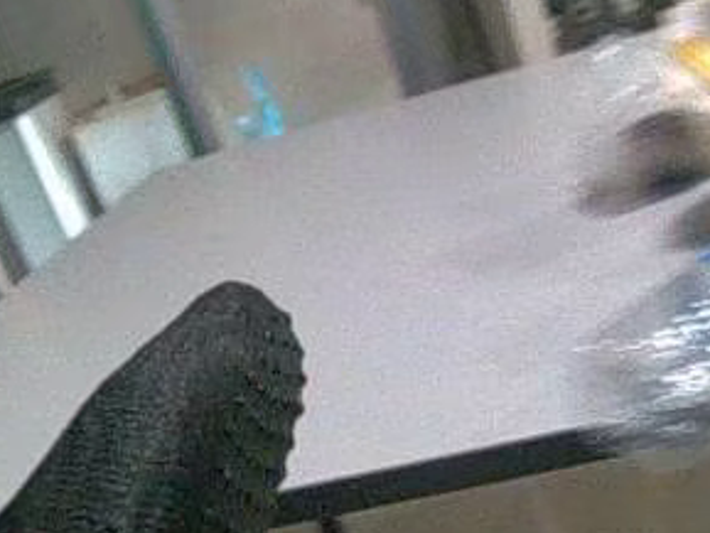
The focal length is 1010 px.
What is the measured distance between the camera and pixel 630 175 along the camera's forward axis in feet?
1.64

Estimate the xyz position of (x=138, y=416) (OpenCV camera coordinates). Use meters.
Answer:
(-0.016, 0.011, 0.075)

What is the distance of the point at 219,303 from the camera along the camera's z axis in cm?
9.6

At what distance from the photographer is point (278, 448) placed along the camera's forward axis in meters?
0.10

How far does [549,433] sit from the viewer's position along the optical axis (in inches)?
13.07

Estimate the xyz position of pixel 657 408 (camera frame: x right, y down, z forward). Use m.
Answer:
(0.089, 0.042, 0.283)

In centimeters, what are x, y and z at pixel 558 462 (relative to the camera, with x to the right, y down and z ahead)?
(7.0, 6.7, 33.3)

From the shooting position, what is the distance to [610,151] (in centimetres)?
49.4

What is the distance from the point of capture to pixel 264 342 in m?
0.09

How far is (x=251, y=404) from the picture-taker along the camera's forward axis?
0.287 feet

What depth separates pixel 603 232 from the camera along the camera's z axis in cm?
48.0

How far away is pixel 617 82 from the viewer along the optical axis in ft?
1.59
